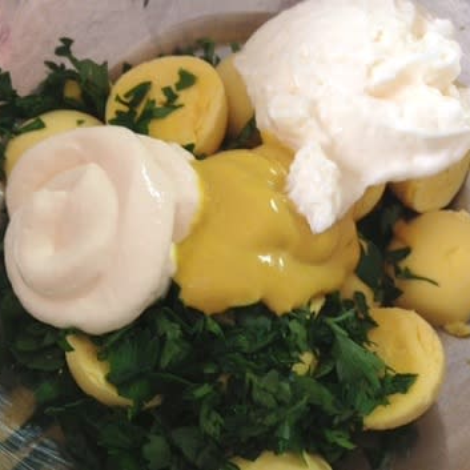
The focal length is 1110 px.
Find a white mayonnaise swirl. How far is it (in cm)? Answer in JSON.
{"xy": [97, 225], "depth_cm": 27.6}
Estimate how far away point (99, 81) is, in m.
0.335
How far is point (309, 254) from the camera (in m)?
0.292
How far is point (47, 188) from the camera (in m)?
0.288
